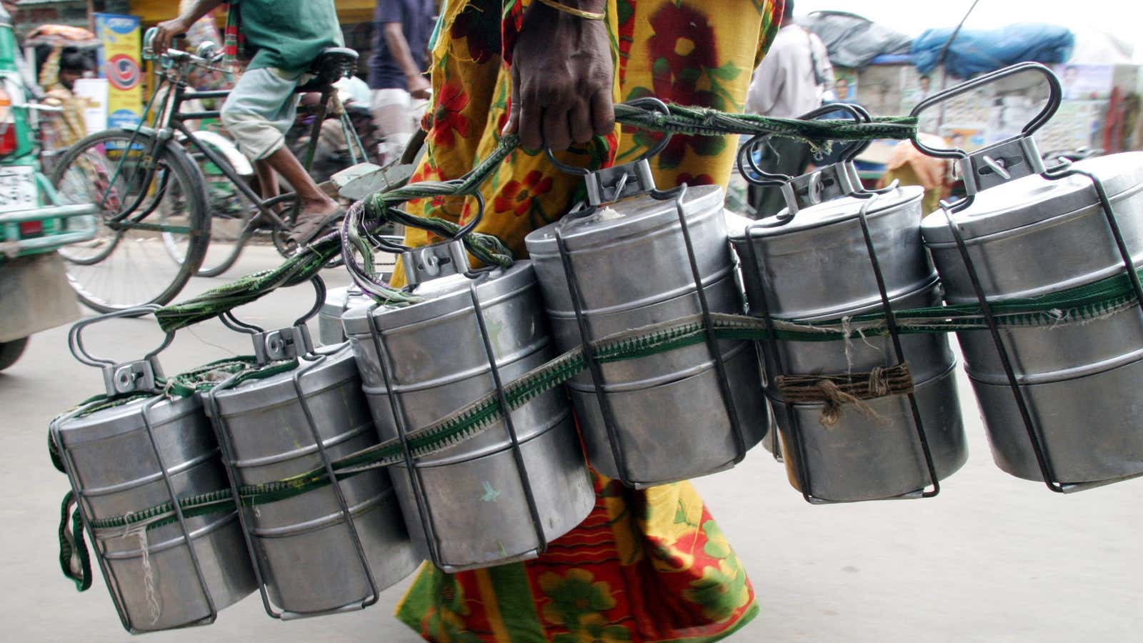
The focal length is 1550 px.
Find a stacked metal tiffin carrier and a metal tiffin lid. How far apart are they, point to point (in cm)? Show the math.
Stacked metal tiffin carrier: pixel (853, 374), depth ≈ 124.1 cm
Metal tiffin lid: pixel (632, 252), depth ≈ 124.0 cm
Difference in the image plane ≈ 20.1 cm
Depth difference = 124.1 − 124.0 = 0.1 cm
Total distance = √(difference in the image plane² + depth difference²) = √(20.1² + 0.1²) = 20.1 cm
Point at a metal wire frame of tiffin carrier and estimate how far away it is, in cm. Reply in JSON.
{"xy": [811, 197], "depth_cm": 129.5}
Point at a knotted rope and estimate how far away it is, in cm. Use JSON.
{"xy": [476, 178], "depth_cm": 135.2}
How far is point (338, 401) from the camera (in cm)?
132.0
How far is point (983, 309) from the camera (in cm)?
120.5
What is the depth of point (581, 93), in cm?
131.5
